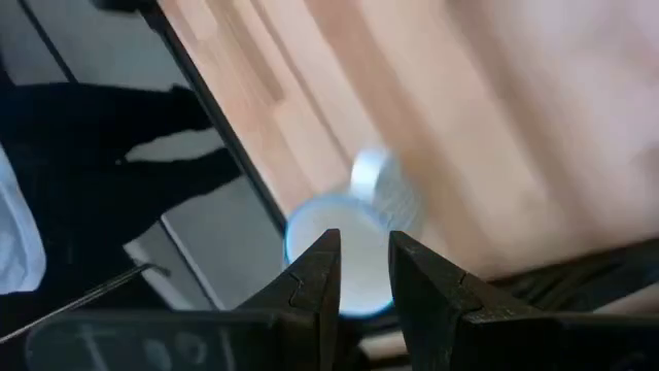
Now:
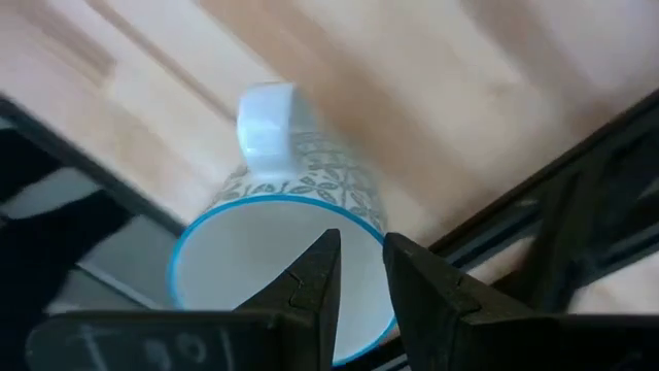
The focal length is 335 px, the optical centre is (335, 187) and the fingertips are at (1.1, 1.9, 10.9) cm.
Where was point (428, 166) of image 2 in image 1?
[464, 229]
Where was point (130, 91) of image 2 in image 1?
[285, 116]
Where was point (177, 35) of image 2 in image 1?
[328, 95]
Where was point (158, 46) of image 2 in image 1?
[314, 97]
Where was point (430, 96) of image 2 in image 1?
[480, 183]
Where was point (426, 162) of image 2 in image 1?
[464, 225]
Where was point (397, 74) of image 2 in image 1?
[461, 161]
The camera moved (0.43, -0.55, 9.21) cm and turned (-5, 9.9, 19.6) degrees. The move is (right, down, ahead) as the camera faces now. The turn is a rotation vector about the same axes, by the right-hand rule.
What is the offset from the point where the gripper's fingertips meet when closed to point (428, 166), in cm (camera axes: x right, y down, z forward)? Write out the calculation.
Match in image 1: (464, 229)
Lens distortion: small
Corrected for the turn = (464, 229) rotated by (5, -9.9, -19.6) degrees = (403, 165)
Parallax in x = 403 − 428 = -25 px
Pixels from centre = 403 − 335 = 68 px
Depth = (focal length × move right − pixels from centre × move ahead) ÷ parallax = (335 × 0.43 − 68 × 9.21) ÷ (-25) = (144.05 − 626.28) ÷ (-25) = -482.23 ÷ (-25) = 19.3 cm
Right of the camera = (x − centre x) × depth ÷ focal length = (428 − 335) × 19.3 ÷ 335 = 5.4 cm
Down from the camera = (y − centre y) × depth ÷ focal length = (166 − 187) × 19.3 ÷ 335 = -1.2 cm
From the fingertips = (right, down, depth) − fingertips = (5.4, -1.2, 19.3) − (1.1, 1.9, 10.9) = (4.3, -3.1, 8.4) cm
Between the fingers? no
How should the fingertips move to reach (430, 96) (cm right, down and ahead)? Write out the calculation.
Match in image 1: (480, 183)
Lens distortion: small
Corrected for the turn = (480, 183) rotated by (5, -9.9, -19.6) degrees = (404, 118)
Parallax in x = 404 − 430 = -26 px
Pixels from centre = 404 − 335 = 69 px
Depth = (focal length × move right − pixels from centre × move ahead) ÷ parallax = (335 × 0.43 − 69 × 9.21) ÷ (-26) = (144.05 − 635.49) ÷ (-26) = -491.44 ÷ (-26) = 18.9 cm
Right of the camera = (x − centre x) × depth ÷ focal length = (430 − 335) × 18.9 ÷ 335 = 5.4 cm
Down from the camera = (y − centre y) × depth ÷ focal length = (96 − 187) × 18.9 ÷ 335 = -5.1 cm
From the fingertips = (right, down, depth) − fingertips = (5.4, -5.1, 18.9) − (1.1, 1.9, 10.9) = (4.3, -7.0, 8.0) cm
Between the fingers? no
